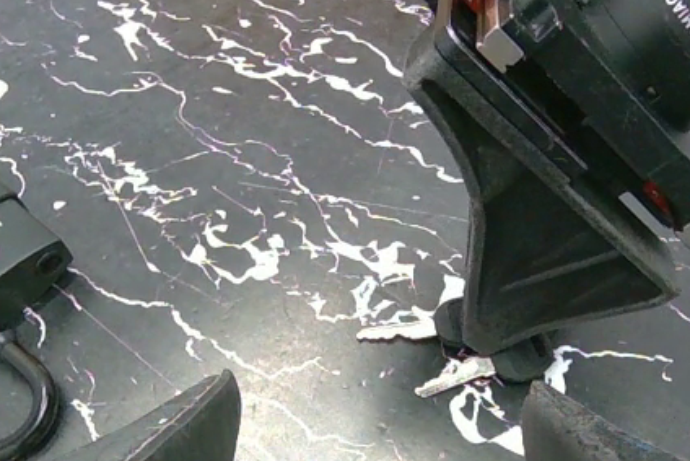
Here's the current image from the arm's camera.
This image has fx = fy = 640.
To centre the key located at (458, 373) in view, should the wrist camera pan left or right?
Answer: Right.
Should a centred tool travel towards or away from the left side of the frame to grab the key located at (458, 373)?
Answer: Away from.
